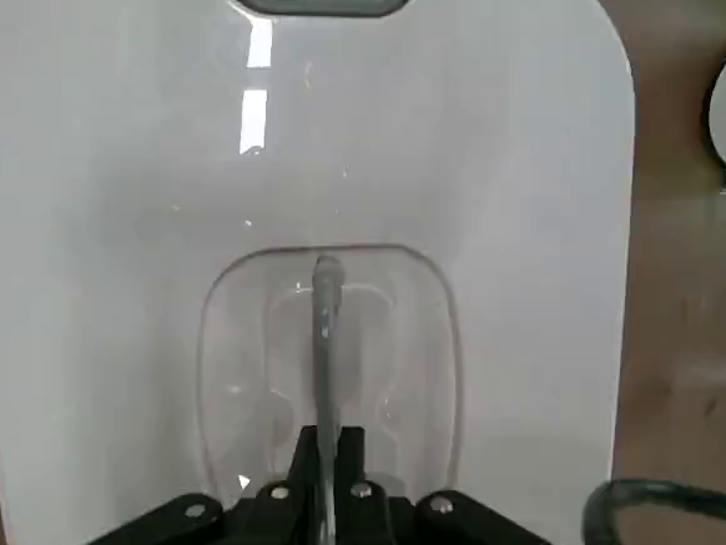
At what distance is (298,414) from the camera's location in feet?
0.573

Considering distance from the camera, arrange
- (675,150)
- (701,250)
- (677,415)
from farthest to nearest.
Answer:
(677,415)
(701,250)
(675,150)

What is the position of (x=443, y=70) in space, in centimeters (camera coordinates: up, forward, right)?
(6.7, 16.0, 2.7)

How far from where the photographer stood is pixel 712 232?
1.928 ft

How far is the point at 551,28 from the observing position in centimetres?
16.3

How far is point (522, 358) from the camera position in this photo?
0.187 m

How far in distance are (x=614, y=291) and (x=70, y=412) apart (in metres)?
0.202

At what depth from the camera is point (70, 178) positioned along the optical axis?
0.148 meters

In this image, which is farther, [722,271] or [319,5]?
[722,271]

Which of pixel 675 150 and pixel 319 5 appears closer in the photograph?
pixel 319 5

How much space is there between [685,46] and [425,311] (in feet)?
1.786

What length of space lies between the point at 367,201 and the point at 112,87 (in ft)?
0.282

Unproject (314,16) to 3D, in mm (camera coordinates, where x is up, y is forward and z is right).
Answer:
(80, 152, -15)

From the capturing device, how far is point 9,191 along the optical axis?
14.4cm

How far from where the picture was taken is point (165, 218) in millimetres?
156

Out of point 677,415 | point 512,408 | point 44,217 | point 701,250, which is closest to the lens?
point 44,217

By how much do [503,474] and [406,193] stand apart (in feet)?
0.396

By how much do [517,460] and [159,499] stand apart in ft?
0.452

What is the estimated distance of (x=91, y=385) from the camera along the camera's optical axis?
15.8cm

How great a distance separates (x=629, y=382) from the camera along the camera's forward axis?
1.968 ft

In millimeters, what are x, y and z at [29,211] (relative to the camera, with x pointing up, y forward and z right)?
(19, 146, -102)

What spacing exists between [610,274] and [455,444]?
90 mm

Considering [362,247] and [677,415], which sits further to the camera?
[677,415]
